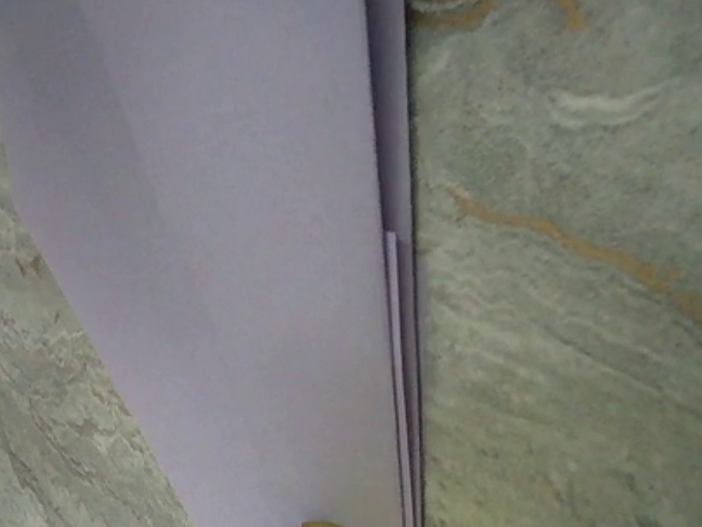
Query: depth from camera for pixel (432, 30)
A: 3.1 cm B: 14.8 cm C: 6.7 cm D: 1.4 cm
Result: C
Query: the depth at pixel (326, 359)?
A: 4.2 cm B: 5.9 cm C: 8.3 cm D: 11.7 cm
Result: C
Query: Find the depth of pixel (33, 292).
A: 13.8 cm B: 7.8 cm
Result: A
